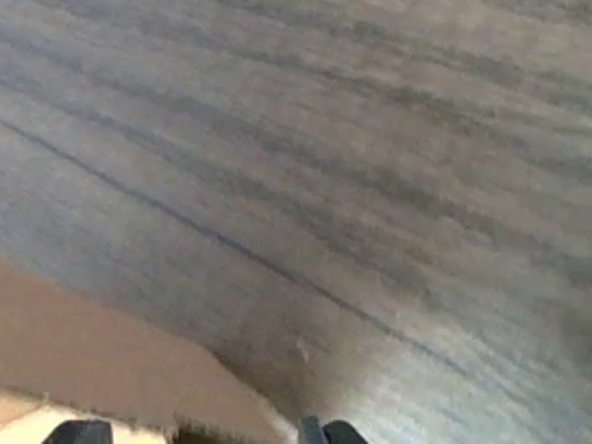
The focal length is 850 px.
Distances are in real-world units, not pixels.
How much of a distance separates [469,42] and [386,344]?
0.05 meters

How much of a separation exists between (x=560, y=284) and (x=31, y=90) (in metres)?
0.13

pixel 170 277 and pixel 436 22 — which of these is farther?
pixel 170 277

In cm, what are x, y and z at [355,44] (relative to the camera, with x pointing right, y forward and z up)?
(1.1, 15.8, 3.3)

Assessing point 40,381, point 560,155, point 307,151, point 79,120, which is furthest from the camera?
point 79,120

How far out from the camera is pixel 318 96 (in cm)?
16.1

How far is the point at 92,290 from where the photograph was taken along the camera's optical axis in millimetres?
188

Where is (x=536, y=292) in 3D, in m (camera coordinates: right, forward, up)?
(0.037, 0.138, -0.011)

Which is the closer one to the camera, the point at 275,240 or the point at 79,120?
the point at 275,240

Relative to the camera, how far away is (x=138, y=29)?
0.615ft

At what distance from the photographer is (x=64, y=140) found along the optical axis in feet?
0.65

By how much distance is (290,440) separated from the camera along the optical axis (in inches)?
6.23

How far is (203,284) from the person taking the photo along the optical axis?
17.2 centimetres

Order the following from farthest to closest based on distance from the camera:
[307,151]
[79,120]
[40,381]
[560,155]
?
[79,120], [307,151], [560,155], [40,381]

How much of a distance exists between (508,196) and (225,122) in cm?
5.9

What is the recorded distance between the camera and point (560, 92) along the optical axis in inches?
5.44

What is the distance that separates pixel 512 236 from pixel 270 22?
64 millimetres

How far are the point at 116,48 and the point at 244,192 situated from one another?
5.1 centimetres

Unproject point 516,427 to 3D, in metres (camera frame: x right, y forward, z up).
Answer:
(0.034, 0.138, -0.031)

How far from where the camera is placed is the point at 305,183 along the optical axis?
6.35 inches

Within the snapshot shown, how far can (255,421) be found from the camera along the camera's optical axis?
153mm

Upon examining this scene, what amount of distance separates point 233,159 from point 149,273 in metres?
0.03

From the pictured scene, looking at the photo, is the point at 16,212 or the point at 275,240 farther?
the point at 16,212
